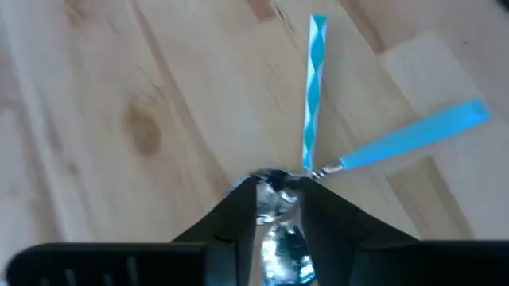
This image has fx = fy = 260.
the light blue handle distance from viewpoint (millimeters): 140
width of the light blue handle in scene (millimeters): 12
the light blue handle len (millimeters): 87
